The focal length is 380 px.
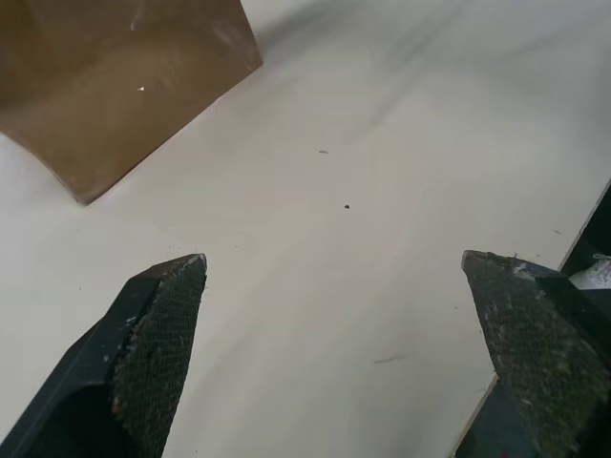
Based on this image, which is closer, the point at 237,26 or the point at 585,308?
the point at 585,308

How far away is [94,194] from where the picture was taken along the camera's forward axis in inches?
10.80

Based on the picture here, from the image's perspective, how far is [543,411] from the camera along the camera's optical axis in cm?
7.0

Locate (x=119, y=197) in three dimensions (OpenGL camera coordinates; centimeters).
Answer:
(-14.1, 2.5, -28.2)

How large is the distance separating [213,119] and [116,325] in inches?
11.23

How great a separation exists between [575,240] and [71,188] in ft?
1.10

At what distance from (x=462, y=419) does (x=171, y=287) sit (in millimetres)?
157

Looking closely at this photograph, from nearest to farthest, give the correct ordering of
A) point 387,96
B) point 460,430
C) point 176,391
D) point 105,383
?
1. point 105,383
2. point 176,391
3. point 460,430
4. point 387,96

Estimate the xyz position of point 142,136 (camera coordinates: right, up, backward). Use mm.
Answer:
(-126, 71, -287)

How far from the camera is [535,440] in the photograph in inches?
2.84

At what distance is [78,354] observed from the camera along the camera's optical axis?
0.200ft

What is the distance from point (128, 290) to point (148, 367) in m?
0.02

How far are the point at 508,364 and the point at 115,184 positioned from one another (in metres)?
0.28

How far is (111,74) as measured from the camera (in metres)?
0.26

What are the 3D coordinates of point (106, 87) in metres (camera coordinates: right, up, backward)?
(-0.138, 0.098, -0.259)

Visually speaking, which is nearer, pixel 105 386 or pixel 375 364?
pixel 105 386

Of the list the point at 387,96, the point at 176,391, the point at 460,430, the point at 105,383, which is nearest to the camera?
the point at 105,383

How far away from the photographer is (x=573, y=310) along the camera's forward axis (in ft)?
0.22

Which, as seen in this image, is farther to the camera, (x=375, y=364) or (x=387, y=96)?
(x=387, y=96)

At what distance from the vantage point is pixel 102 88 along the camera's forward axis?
0.26m

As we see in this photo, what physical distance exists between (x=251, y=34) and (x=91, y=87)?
141 mm

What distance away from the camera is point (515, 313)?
0.08 m

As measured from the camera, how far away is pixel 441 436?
0.560 ft
